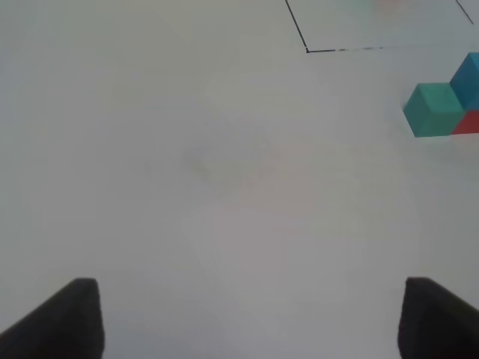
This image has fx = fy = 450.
In which direction and by how much should the end effector translate sideways to align with the teal-green cube @ (435, 111), in mm? Roughly is fine.
Answer: right 188 mm
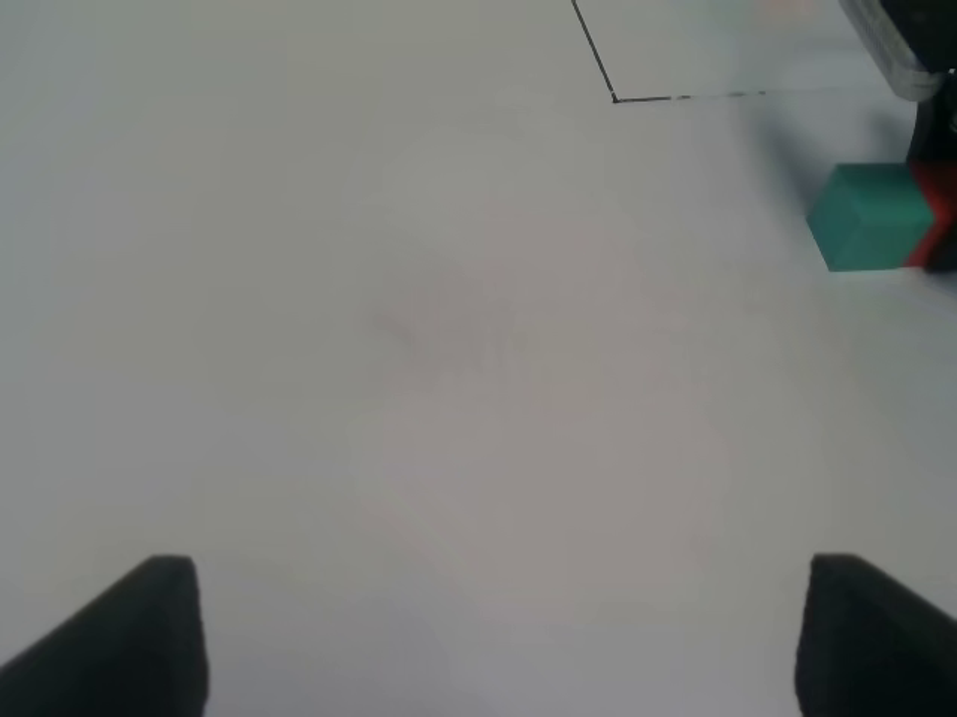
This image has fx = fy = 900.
In which direction and by how much should the end effector translate sideways to align with the teal-green cube @ (872, 215), in mm? Roughly is fine.
Answer: right 190 mm
